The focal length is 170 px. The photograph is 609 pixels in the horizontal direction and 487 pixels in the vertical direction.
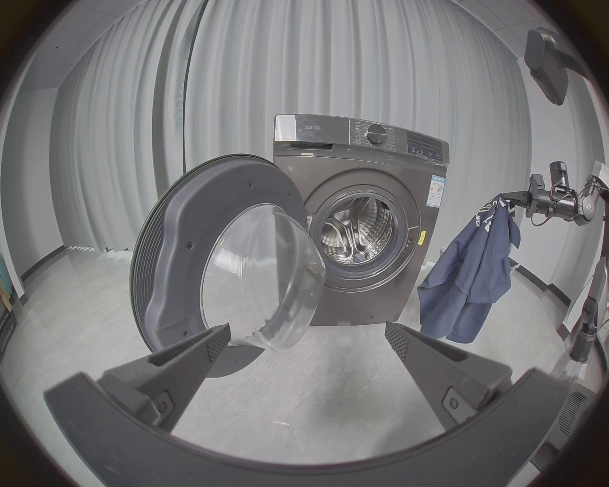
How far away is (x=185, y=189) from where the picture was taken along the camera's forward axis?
0.164 meters

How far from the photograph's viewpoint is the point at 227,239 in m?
0.224

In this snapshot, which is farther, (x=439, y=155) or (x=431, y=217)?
(x=431, y=217)

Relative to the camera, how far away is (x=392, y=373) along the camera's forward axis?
509mm

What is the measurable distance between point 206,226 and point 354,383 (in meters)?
0.701

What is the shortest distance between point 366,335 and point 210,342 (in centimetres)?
81.2

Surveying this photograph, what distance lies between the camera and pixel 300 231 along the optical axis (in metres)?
0.358

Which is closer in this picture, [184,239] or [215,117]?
[184,239]

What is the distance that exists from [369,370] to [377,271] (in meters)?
0.411

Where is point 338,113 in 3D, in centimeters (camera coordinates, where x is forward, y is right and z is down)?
(84.1, 20.9, -79.3)

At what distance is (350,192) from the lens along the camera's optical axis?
495 mm

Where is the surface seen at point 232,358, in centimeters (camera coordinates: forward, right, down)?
(26.7, -14.2, 22.9)

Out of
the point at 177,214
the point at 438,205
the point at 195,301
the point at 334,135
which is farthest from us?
the point at 438,205

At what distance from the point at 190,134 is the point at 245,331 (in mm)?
1232

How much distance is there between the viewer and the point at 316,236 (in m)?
0.557

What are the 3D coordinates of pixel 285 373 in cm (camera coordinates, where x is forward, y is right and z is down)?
(52.8, -7.4, 50.4)

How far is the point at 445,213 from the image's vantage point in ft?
3.680

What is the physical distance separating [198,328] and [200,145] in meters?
1.147

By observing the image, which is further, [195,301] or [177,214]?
[195,301]

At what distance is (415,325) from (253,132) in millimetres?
1448

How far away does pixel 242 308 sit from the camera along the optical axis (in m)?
0.221

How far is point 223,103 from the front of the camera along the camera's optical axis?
0.769 meters

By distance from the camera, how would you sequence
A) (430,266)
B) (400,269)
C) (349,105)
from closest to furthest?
1. (400,269)
2. (349,105)
3. (430,266)
